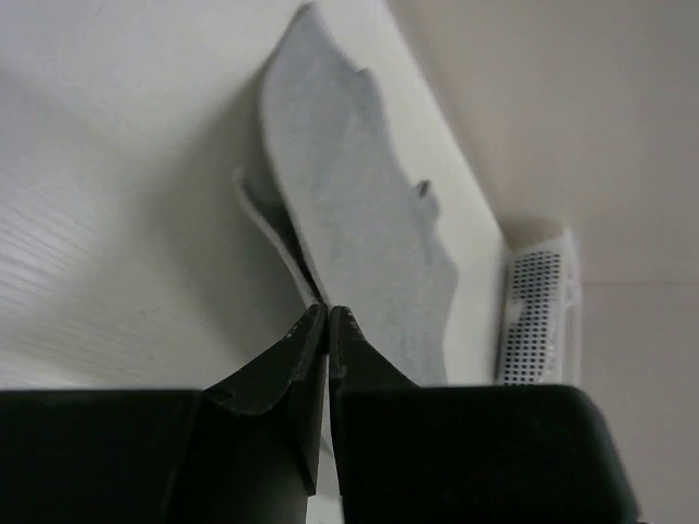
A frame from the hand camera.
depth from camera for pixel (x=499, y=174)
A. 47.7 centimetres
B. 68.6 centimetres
B
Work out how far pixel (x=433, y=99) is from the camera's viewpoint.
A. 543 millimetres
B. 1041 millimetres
A
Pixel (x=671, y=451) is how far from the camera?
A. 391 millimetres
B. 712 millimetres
B
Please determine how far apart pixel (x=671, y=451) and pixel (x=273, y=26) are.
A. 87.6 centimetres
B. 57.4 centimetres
A
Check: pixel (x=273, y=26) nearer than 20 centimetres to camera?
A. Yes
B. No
B
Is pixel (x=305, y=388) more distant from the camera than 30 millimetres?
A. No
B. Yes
B
